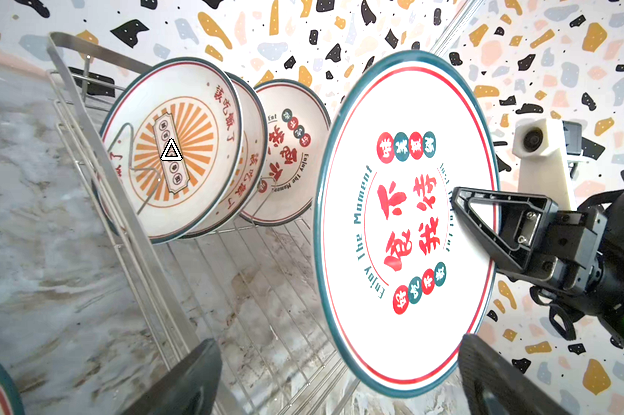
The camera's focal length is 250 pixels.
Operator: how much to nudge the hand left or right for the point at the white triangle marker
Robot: 16.7 cm left.
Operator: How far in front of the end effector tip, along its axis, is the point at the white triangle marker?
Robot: 19.3 cm.
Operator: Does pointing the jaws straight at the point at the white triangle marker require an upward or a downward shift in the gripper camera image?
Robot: Up.
